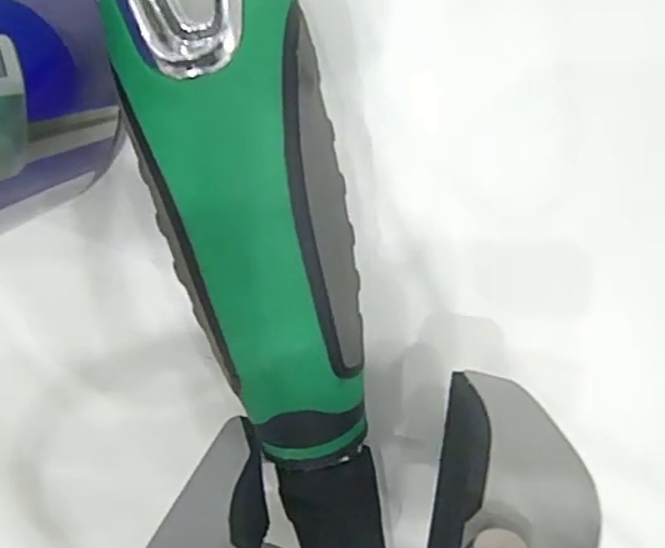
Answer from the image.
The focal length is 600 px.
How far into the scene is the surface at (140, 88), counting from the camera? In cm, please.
8.7 cm.
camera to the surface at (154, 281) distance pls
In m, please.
0.124 m.
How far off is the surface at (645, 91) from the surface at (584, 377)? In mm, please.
57 mm.
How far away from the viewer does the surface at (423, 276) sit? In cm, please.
11.9 cm.
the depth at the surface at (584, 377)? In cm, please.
12.4 cm.
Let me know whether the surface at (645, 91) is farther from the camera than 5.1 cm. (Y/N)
Y.
